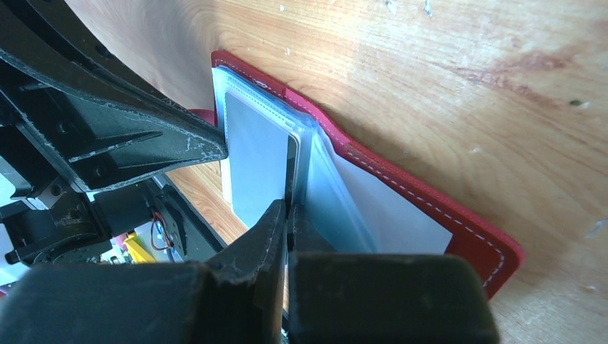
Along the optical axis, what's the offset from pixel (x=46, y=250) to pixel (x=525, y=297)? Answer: Around -9 inches, I think.
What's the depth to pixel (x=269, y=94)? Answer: It's roughly 5 inches from the lens.
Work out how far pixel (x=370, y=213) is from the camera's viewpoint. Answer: That's 4 inches.
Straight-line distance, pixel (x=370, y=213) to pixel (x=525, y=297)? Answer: Around 2 inches, point to point.
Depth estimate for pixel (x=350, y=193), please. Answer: It's about 5 inches away.
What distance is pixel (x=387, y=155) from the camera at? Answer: Depth: 4 inches.
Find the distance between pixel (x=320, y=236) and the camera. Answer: The camera is 4 inches from pixel (x=320, y=236).
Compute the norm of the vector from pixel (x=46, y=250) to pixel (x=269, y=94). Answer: It's about 13 inches.
